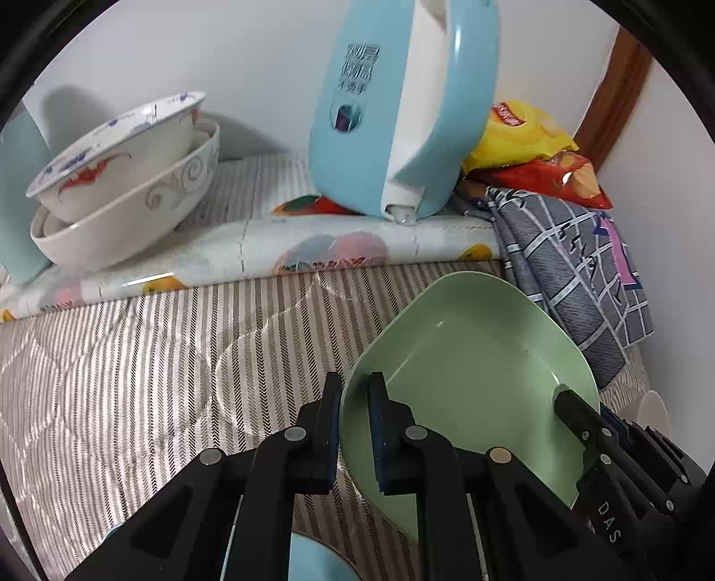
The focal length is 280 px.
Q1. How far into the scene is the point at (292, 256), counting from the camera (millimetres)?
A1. 178 millimetres, roughly.

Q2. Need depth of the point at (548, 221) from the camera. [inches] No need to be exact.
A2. Maybe 7 inches.

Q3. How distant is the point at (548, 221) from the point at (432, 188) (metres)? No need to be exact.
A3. Straight line: 0.11 metres.

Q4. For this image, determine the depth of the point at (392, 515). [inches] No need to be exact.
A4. Its depth is about 4 inches.

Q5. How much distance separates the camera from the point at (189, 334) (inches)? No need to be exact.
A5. Around 6 inches.

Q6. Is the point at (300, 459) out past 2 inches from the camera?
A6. yep

